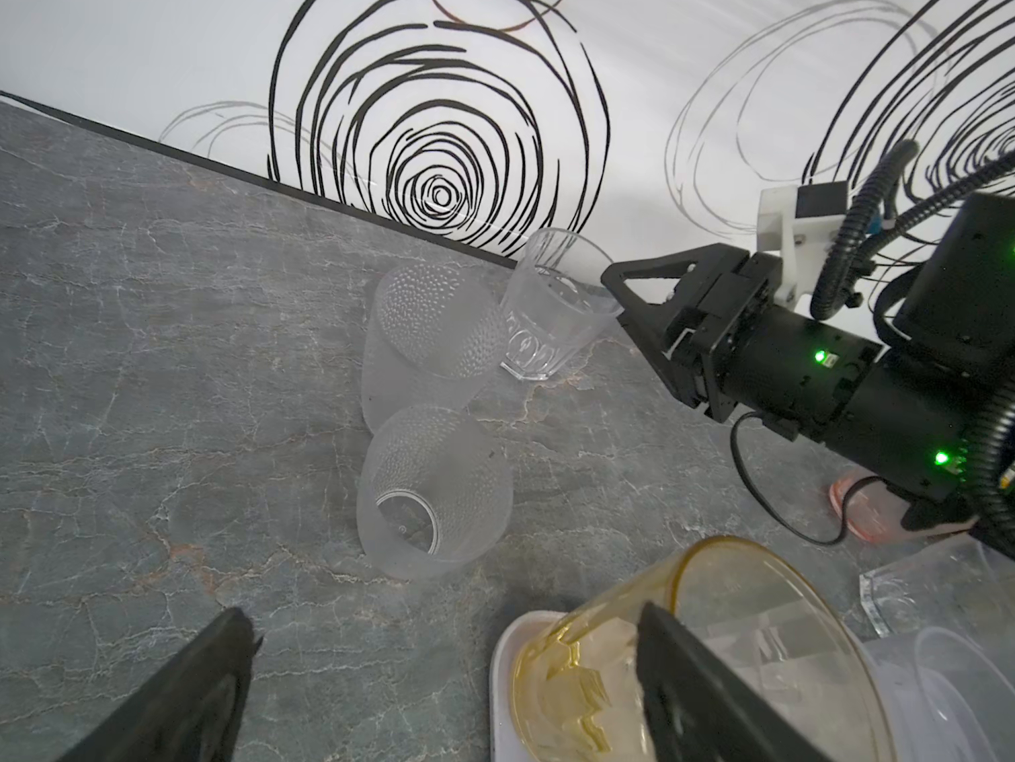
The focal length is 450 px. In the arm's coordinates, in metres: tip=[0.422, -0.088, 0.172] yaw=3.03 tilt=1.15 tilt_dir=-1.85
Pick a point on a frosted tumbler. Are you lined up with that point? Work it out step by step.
Frosted tumbler: at (434, 495)
Spot straight below the gripper: (325, 695)
Gap right in the image: about 0.051 m
Gap up in the image: about 0.096 m
Image right, in the arm's axes = (cos(yaw), sin(yaw)) = (cos(3.03), sin(3.03)) = (-0.994, 0.111)
Image up, in the arm's axes = (-sin(yaw), cos(yaw)) = (-0.111, -0.994)
Move = gap right * image right + gap up * image up = 0.051 * (-0.994, 0.111) + 0.096 * (-0.111, -0.994) = (-0.061, -0.090) m
Goal = tip + move = (0.422, -0.088) + (-0.061, -0.090) = (0.361, -0.178) m
Length of the move = sqrt((-0.061)^2 + (-0.090)^2) = 0.109 m
Lined up (within 0.02 m)? 0.109 >= 0.02, so no
